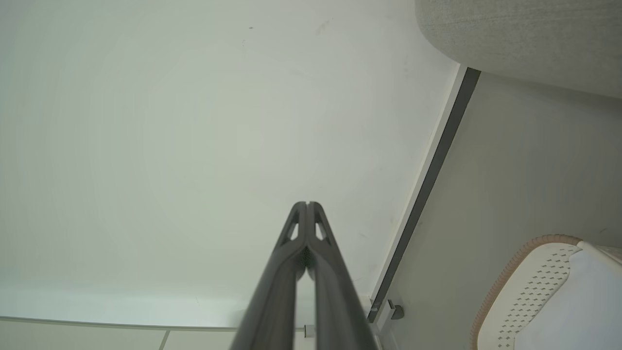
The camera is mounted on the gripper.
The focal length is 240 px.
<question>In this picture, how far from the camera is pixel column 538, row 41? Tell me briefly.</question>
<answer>Along the camera's viewing axis, pixel column 538, row 41 is 182 mm out.</answer>
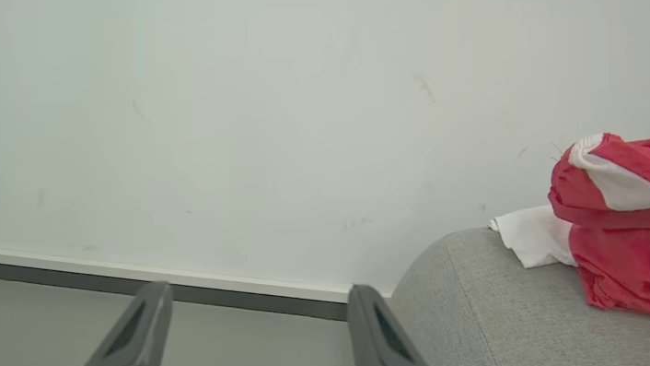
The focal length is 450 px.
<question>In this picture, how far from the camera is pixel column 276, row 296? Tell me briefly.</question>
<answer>Along the camera's viewing axis, pixel column 276, row 296 is 806 mm out.</answer>
